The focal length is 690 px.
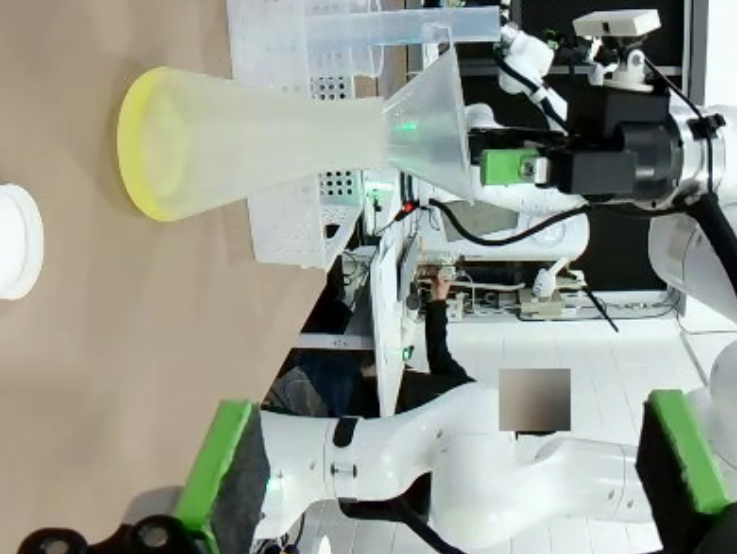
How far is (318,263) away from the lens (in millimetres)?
659

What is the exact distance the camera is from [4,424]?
0.299 meters

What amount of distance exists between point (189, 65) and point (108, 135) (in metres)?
0.139

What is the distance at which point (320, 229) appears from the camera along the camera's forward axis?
2.102 feet

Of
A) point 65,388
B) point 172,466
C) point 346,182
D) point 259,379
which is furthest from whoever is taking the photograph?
point 346,182

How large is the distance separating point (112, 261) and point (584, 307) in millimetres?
4746

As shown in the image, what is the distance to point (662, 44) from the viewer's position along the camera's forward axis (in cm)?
403.4

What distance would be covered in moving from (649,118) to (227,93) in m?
0.303

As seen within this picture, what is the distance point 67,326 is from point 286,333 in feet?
1.401

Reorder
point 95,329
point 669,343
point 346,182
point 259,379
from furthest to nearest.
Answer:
point 669,343 > point 346,182 > point 259,379 > point 95,329

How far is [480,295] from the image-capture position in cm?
506.3

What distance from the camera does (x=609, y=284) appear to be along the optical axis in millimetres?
4839

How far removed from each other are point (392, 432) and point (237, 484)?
0.777 meters

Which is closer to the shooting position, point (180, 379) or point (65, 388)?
point (65, 388)

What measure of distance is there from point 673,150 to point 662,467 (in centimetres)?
40.4

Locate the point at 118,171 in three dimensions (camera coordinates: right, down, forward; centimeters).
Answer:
(-16.0, -6.4, 41.1)

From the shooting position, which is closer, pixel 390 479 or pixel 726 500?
pixel 726 500

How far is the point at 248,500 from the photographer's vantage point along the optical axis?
13.7 cm

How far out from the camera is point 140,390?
17.43 inches

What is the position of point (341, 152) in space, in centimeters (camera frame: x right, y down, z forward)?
(-1.8, -7.8, 42.4)

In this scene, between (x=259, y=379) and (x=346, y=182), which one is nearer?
(x=259, y=379)

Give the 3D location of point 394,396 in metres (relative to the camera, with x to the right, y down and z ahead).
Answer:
(0.081, 0.403, 2.294)

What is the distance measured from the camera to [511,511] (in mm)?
777
